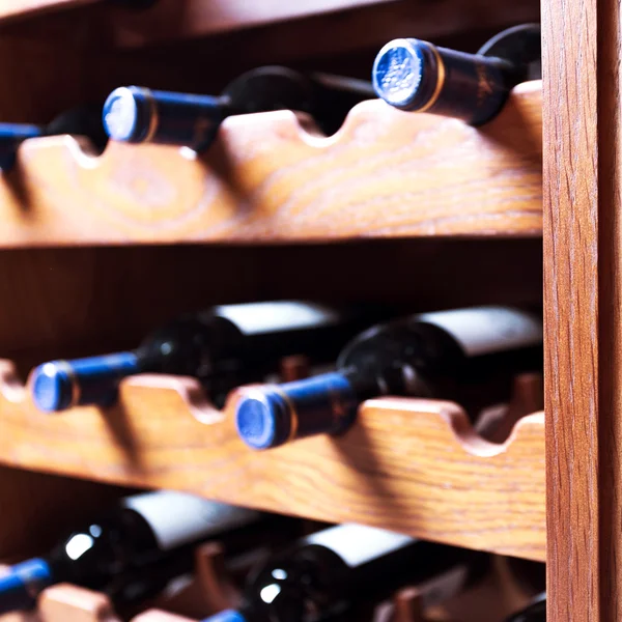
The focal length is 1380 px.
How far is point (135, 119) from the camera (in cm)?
71.8
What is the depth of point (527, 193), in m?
0.648
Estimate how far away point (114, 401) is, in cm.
80.6
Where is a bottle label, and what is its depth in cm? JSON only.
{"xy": [187, 516], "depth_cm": 89.7}
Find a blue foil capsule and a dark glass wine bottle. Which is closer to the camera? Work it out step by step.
Blue foil capsule: pixel (442, 80), depth: about 63.6 cm
Dark glass wine bottle: pixel (206, 350), depth: about 89.6 cm
Depths: 63.6 < 89.6
Closer: blue foil capsule
